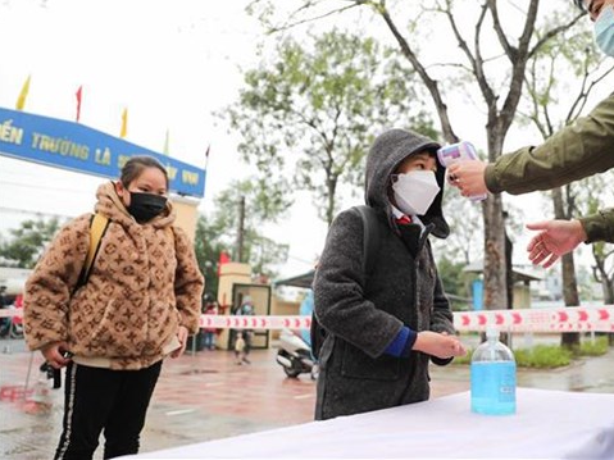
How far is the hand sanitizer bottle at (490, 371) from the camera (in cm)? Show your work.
Endpoints: (493, 327), (492, 415)
True size ≈ 25.7 cm
Apparent size = sqrt((493 - 492)^2 + (415 - 327)^2) = 88 px
Focal length ≈ 590 px
Depth = focal length * true size / apparent size = 590 * 25.7 / 88 = 172.3 cm
